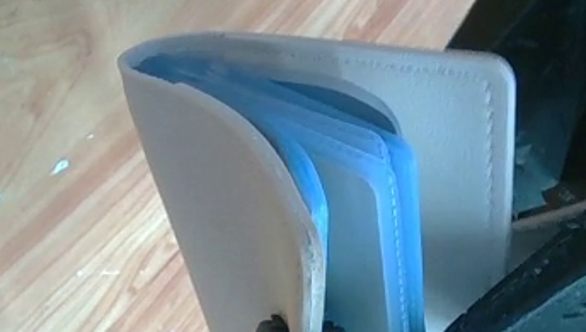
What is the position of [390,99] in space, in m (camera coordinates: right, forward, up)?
(0.017, 0.131, 0.011)

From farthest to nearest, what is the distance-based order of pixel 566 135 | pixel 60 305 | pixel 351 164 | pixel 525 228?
pixel 60 305 > pixel 566 135 > pixel 525 228 > pixel 351 164

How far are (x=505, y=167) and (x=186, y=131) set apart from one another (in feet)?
0.189

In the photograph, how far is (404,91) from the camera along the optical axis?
0.426 ft

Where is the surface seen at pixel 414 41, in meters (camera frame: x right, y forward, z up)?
(0.075, 0.460, 0.075)

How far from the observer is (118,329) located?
11.16 inches

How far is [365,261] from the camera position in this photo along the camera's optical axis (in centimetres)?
13.1

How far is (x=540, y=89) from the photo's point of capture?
167mm

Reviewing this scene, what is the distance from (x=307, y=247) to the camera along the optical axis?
11.8 centimetres

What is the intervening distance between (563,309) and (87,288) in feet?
0.613

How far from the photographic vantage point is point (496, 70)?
124mm

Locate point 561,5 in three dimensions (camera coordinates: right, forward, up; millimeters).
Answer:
(56, 156, 33)

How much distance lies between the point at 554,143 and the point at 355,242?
74 mm

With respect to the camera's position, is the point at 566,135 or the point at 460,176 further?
the point at 566,135

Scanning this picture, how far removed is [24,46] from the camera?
231mm

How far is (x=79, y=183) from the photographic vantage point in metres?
0.257

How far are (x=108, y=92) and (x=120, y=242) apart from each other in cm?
5.6

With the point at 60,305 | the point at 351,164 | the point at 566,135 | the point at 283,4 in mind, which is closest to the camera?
the point at 351,164

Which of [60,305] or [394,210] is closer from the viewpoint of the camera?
[394,210]

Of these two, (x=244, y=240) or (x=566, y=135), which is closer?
(x=244, y=240)

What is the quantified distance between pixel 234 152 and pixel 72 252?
150 mm

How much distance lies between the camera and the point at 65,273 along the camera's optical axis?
0.843 feet

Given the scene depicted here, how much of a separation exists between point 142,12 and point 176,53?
0.430 ft
